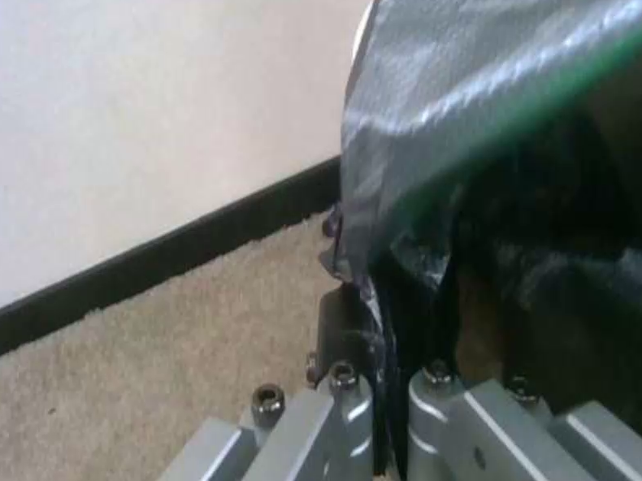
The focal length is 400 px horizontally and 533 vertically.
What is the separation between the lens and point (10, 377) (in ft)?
1.680

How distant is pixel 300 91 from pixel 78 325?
0.374 meters

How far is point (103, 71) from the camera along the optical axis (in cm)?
41.1

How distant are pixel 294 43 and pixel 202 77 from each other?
103 millimetres

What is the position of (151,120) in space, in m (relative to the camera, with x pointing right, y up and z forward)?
(-0.186, 0.098, 0.447)

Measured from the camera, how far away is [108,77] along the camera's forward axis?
415mm

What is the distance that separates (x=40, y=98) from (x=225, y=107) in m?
0.179

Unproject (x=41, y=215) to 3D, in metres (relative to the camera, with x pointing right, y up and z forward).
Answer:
(-0.323, 0.021, 0.473)

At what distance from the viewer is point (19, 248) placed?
48.7 centimetres

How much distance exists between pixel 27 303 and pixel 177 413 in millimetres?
261

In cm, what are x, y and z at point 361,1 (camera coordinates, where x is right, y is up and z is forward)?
(4.4, 19.7, 43.9)

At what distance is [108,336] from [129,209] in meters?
0.126

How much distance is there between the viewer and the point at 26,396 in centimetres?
48.5

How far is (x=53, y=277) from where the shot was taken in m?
0.519

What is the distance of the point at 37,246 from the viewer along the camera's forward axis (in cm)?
49.2

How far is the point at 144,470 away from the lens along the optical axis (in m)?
0.390

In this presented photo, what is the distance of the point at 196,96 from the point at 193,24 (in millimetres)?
58

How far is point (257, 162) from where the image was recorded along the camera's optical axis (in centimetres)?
50.5
